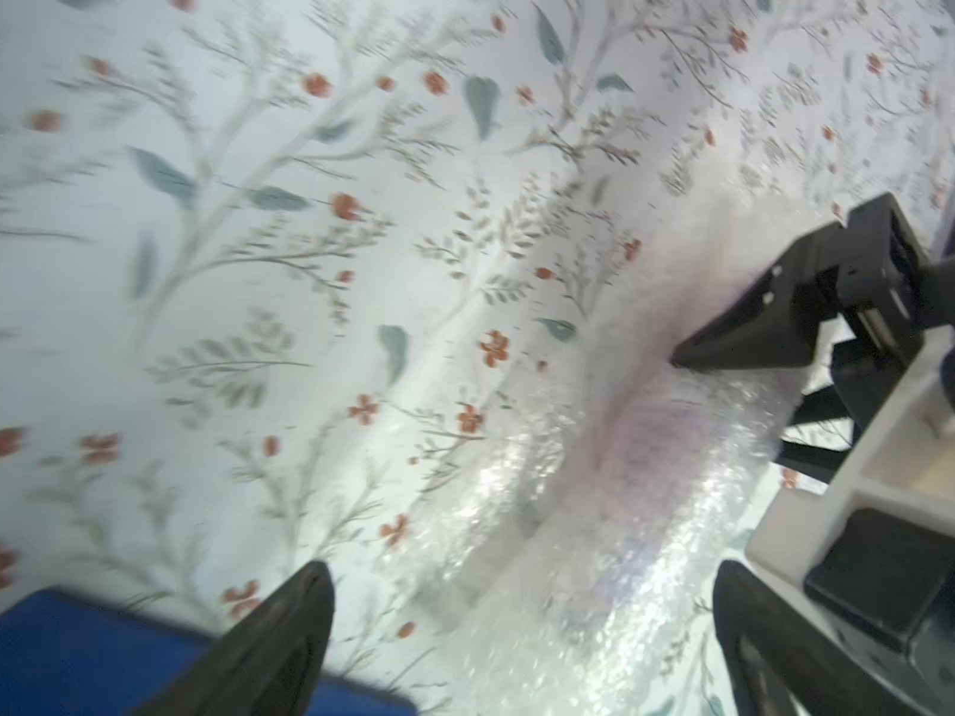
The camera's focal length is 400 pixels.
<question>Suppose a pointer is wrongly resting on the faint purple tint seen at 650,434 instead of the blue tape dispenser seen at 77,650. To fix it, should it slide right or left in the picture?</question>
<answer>left</answer>
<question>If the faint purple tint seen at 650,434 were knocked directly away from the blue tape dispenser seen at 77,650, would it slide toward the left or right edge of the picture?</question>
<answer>right</answer>
